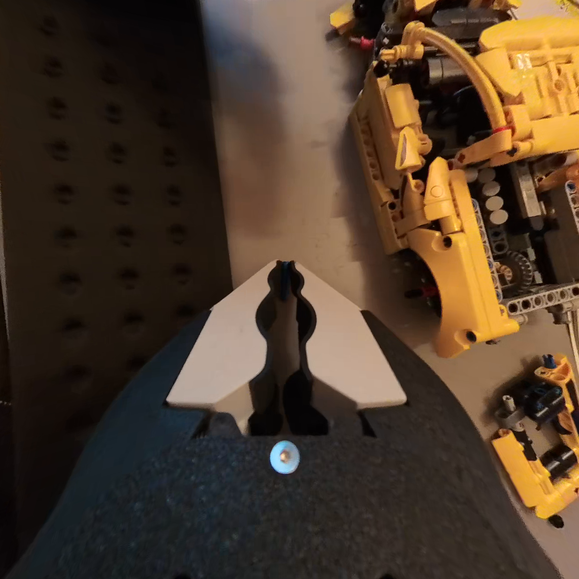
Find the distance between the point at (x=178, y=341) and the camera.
0.082 m.
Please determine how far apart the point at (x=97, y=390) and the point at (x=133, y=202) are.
0.091 m.
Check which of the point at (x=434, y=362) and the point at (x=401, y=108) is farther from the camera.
The point at (x=434, y=362).
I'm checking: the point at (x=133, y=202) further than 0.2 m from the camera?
No.
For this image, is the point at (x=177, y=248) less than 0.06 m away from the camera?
No.
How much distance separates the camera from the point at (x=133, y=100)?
0.127 m.
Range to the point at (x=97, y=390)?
0.112 m.
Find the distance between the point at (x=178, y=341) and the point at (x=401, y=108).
0.158 m.
